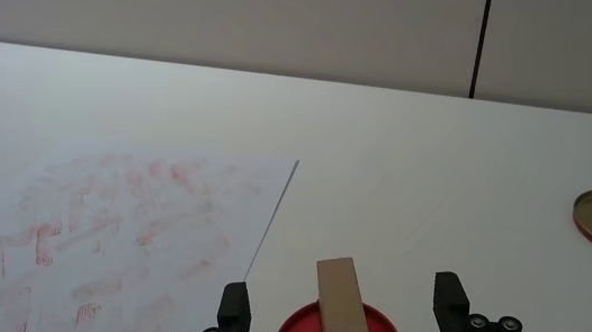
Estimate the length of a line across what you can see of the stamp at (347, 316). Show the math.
Physical size ≈ 1.9 cm
Opposite edges: (321, 320), (365, 314)
Size in pixels = √((365 - 321)² + (320 - 314)²) = 44 px
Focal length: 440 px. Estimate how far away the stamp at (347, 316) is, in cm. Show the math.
Depth = focal length · physical size / size in pixels = 440 · 1.9 / 44 = 19.0 cm
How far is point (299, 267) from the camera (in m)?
0.268
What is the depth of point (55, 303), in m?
0.241
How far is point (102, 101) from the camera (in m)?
0.438
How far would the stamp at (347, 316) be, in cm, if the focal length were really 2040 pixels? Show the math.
Depth = focal length · physical size / size in pixels = 2040 · 1.9 / 44 = 88.1 cm
